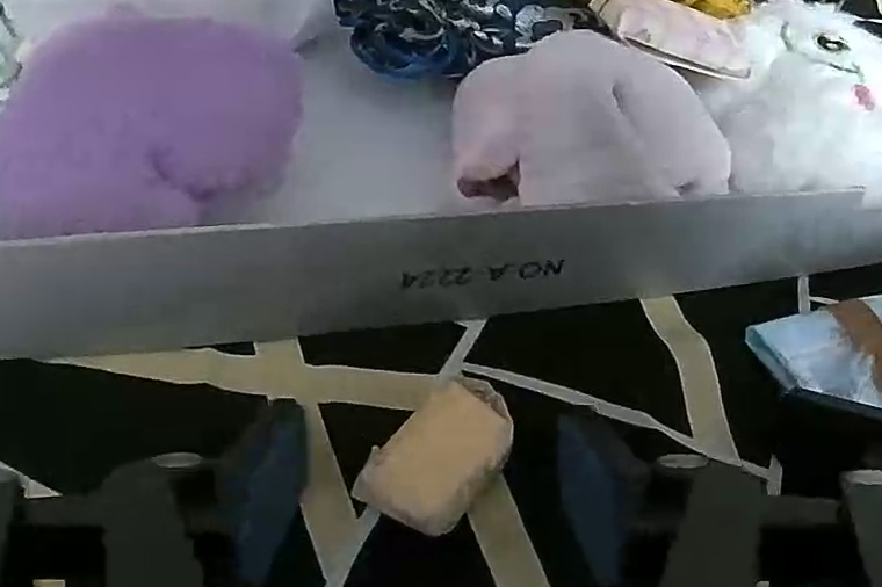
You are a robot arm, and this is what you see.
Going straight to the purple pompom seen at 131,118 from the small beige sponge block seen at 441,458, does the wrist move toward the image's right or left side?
left
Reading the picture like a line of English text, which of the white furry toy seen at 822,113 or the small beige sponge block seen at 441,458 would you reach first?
the small beige sponge block
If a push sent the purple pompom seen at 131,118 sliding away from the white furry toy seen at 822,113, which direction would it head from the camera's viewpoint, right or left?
left
